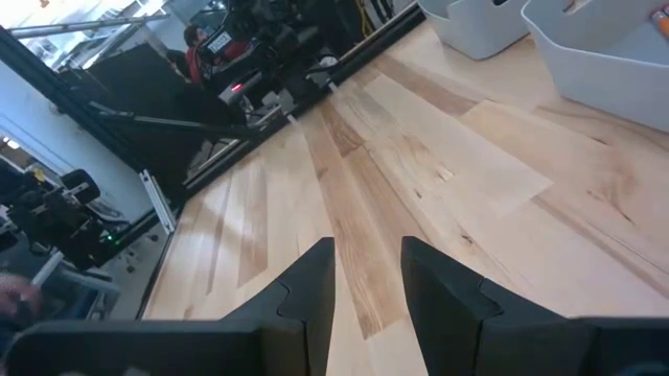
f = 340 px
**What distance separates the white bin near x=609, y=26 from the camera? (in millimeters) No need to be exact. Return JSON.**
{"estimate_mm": 291}

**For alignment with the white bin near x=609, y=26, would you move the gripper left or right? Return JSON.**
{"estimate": "right"}

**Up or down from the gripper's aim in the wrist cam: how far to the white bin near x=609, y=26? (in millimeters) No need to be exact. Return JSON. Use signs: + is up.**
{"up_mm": 86}

